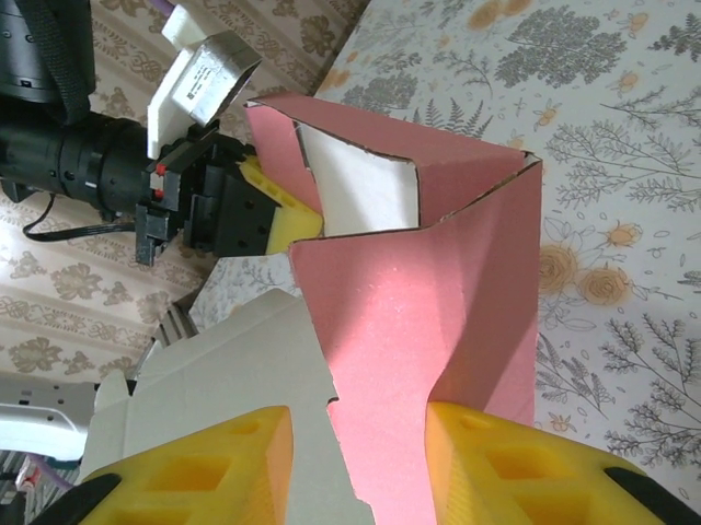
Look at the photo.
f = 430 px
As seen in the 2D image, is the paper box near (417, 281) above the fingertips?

Yes.

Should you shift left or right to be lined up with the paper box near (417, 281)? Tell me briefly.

Relative to the gripper, the paper box near (417, 281) is on the right.

